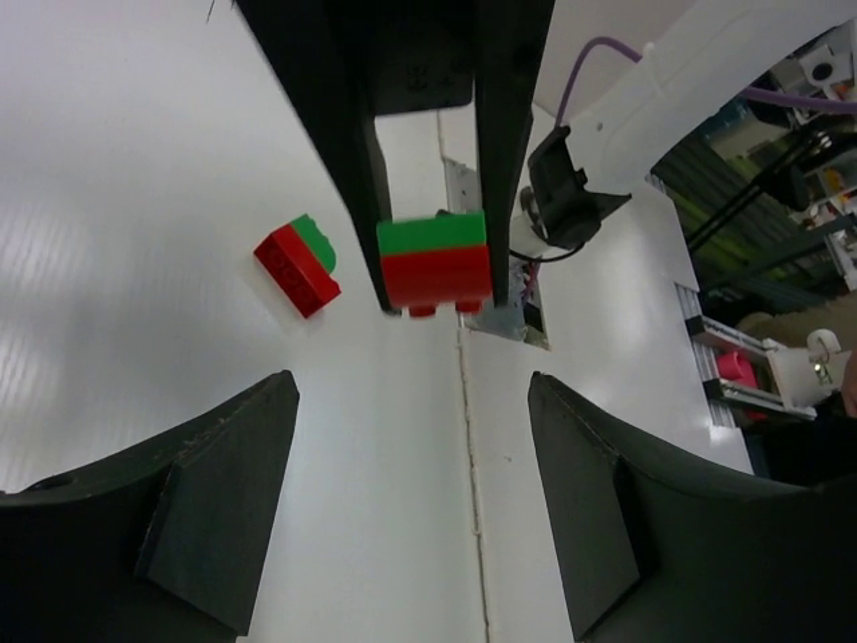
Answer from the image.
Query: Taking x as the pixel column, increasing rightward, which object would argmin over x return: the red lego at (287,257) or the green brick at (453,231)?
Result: the red lego
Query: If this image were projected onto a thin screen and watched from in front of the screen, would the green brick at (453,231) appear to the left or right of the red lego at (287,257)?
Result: right
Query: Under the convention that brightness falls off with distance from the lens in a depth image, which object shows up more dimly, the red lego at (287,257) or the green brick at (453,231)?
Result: the red lego
